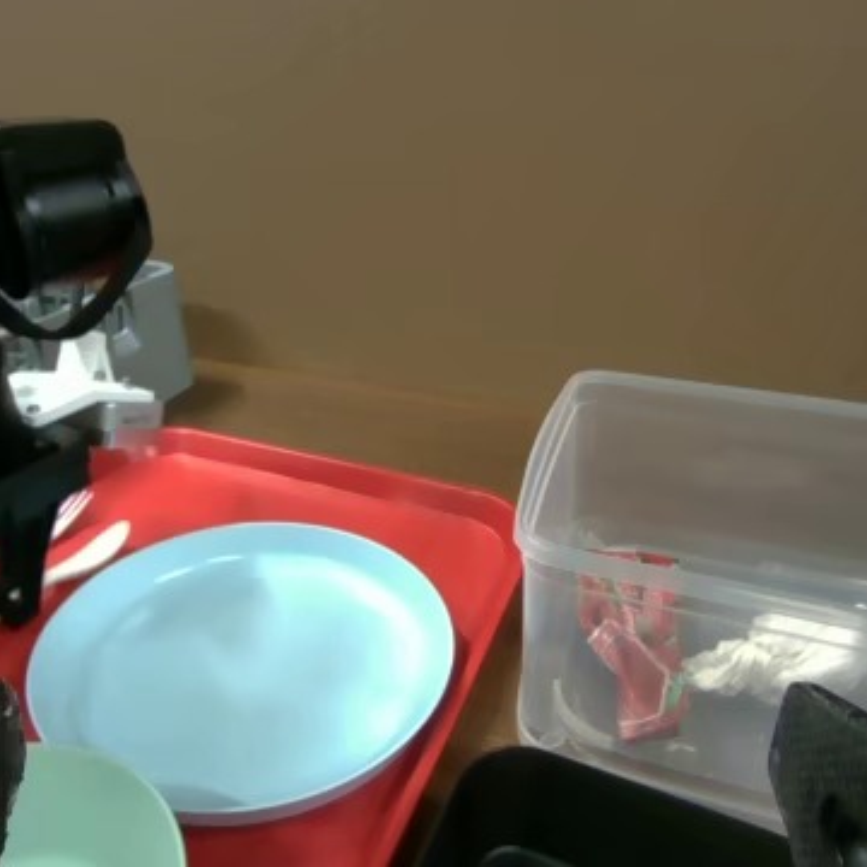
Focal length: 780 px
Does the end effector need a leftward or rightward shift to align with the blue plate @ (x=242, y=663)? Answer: Left
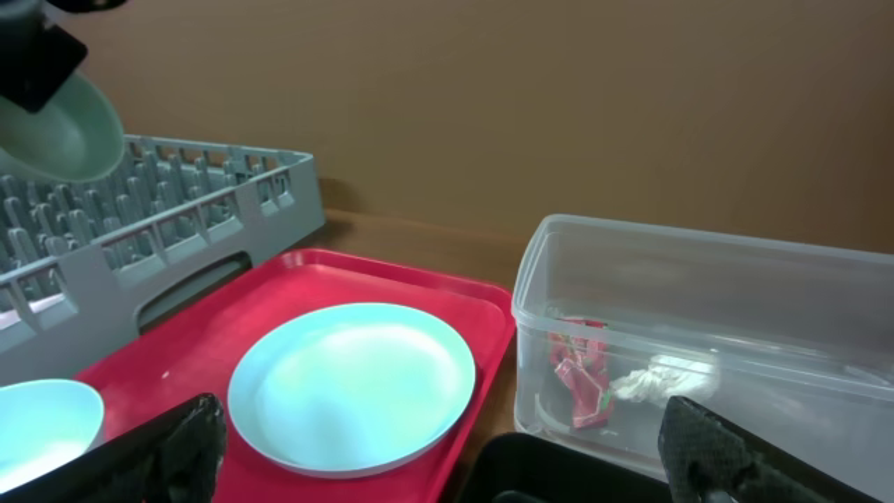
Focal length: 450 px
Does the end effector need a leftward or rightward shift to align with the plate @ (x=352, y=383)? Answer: Left
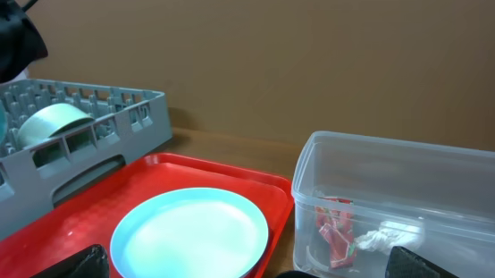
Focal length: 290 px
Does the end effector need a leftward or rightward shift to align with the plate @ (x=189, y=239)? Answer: Left
